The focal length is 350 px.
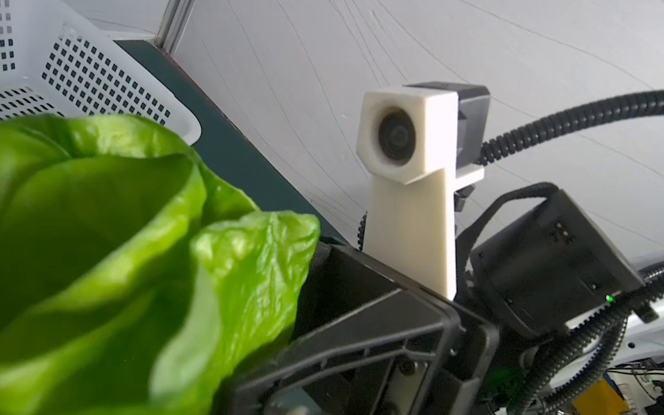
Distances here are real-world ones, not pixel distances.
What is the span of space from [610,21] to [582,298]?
1.752ft

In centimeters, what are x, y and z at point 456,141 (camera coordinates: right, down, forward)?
(4.9, -2.4, 14.8)

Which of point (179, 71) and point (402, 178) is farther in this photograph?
point (179, 71)

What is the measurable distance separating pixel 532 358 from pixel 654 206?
57.6cm

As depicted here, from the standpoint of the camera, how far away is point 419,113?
135 millimetres

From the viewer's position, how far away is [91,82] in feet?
1.516

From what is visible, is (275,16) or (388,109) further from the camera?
(275,16)

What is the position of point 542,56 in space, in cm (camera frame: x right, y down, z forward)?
(32.2, -21.6, 58.8)

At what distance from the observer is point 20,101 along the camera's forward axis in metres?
0.427

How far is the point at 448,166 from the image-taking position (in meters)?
0.147

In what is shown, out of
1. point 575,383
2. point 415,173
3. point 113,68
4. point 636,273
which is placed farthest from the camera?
point 113,68

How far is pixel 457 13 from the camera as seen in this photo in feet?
1.978

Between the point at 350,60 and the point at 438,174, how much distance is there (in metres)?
0.582

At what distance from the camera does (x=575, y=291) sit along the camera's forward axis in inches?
7.47

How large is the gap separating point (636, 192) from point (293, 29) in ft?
2.108

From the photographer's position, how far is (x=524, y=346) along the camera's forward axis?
207mm

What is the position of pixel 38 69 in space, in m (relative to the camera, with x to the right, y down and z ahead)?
(-0.387, -0.169, 0.456)

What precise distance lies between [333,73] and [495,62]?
0.275 metres

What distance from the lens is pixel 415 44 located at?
25.02 inches

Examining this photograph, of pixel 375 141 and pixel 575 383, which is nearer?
pixel 375 141

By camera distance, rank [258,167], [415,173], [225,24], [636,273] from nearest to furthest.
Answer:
1. [415,173]
2. [636,273]
3. [258,167]
4. [225,24]

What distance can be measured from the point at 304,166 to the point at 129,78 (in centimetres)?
38.5

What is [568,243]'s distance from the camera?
0.193 meters
